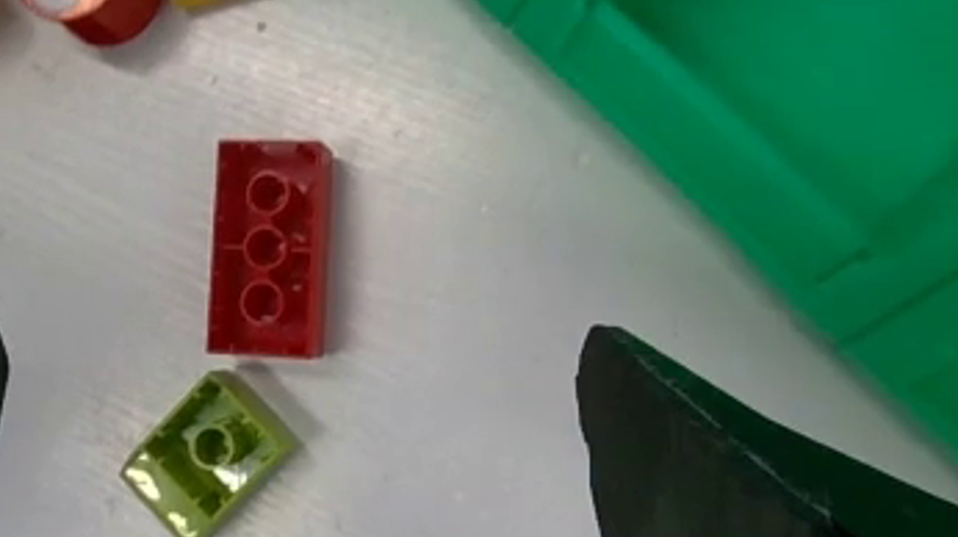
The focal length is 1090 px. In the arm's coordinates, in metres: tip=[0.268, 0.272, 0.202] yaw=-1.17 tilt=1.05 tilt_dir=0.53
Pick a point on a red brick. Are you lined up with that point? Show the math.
Red brick: pixel (269, 247)
Going straight down, the gripper lands at: (452, 371)
Gap right in the image ≈ -0.053 m
Gap up in the image ≈ 0.037 m
Image right, in the arm's axes = (cos(yaw), sin(yaw)) = (cos(-1.17), sin(-1.17)) = (0.390, -0.921)
Image up, in the arm's axes = (-sin(yaw), cos(yaw)) = (0.921, 0.390)
Move = gap right * image right + gap up * image up = -0.053 * (0.390, -0.921) + 0.037 * (0.921, 0.390) = (0.013, 0.063) m
New position = tip + move = (0.268, 0.272) + (0.013, 0.063) = (0.281, 0.335) m
Length of the move = sqrt(0.013^2 + 0.063^2) = 0.064 m
Lined up (within 0.02 m)? 0.064 >= 0.02, so no
